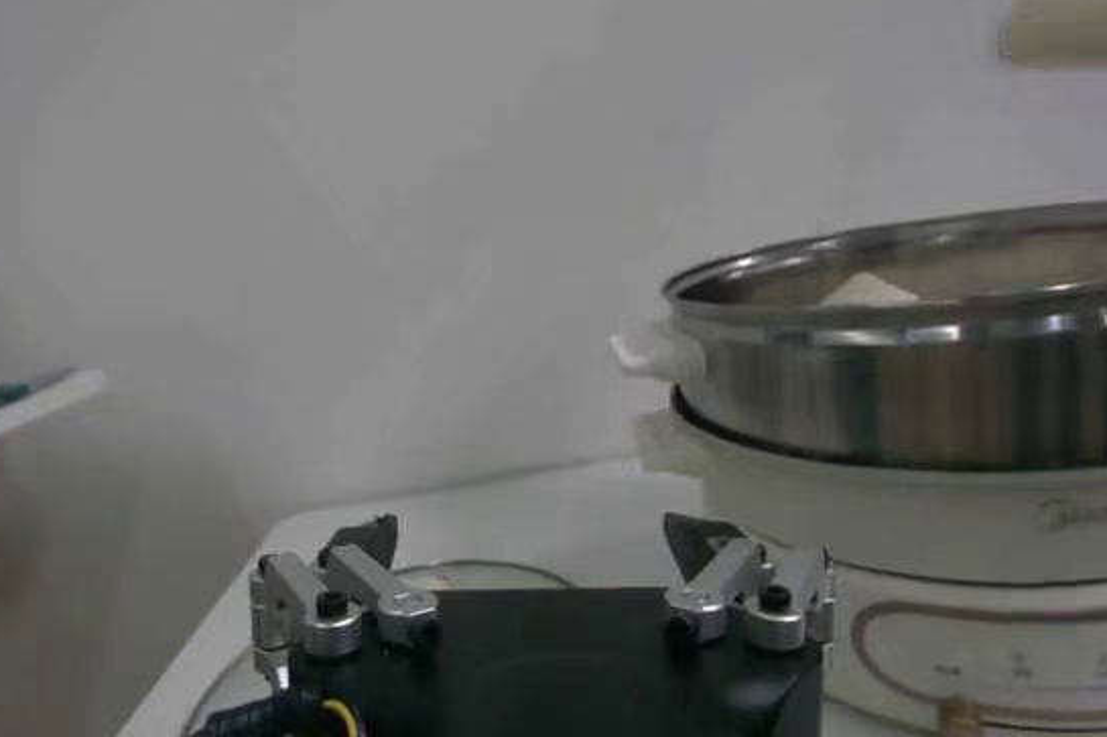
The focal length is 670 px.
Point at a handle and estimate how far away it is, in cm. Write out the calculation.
Pixel: (657, 352)
Edge pixels: (618, 363), (701, 346)
Apparent size = √((701 - 618)² + (363 - 346)²) = 85 px
Actual size ≈ 4.7 cm
Distance = focal length × actual size / apparent size = 670 × 4.7 / 85 = 37.0 cm
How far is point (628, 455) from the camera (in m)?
0.73
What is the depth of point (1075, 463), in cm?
26.1
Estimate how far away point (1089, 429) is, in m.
0.26
